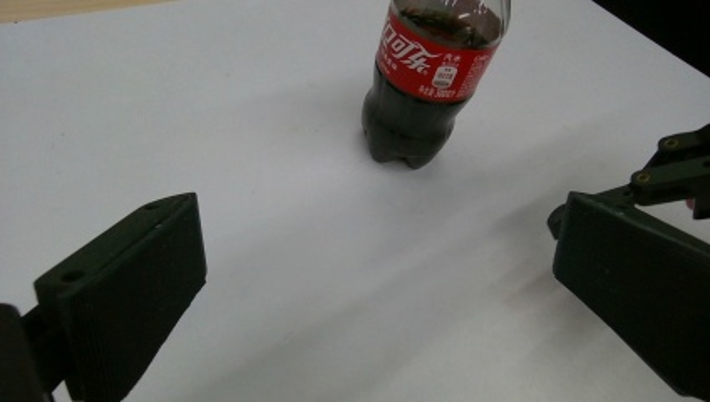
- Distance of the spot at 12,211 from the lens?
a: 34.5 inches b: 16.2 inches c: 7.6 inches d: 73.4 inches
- c
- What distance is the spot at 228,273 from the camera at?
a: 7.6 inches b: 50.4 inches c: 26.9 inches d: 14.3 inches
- a
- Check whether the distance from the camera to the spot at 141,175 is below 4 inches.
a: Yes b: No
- b
